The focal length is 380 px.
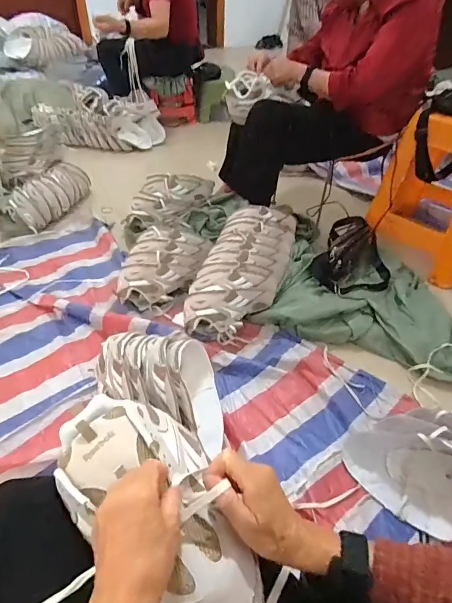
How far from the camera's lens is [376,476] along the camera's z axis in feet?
2.509

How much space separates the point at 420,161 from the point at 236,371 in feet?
2.802

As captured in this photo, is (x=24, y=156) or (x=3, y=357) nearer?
(x=3, y=357)

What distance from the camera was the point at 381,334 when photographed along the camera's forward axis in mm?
1029

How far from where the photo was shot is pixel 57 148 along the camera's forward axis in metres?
1.467

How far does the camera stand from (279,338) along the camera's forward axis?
1044 mm

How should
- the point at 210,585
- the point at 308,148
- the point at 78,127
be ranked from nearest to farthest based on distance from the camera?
the point at 210,585 < the point at 308,148 < the point at 78,127

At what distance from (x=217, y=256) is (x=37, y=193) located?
0.719 m

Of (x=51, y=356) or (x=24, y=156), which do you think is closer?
(x=51, y=356)

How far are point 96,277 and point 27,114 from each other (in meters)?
1.213

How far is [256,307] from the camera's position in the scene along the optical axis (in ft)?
3.421

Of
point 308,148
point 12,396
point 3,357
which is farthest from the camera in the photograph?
point 308,148

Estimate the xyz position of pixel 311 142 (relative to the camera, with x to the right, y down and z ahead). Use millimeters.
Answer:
(292, -542, 1296)

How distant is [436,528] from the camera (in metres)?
0.693

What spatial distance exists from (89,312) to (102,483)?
0.752m

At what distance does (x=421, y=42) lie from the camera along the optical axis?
106.2 cm

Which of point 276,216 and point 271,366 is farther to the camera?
point 276,216

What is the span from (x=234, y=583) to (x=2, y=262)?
1.224m

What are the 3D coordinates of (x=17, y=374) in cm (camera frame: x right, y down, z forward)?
(-51.0, 18.0, 93.1)

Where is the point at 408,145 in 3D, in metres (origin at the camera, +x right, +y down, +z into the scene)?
(0.545, -0.467, 1.135)

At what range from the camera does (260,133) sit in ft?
4.062

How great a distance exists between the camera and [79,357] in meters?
0.975

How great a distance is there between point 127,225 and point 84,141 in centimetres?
77.4
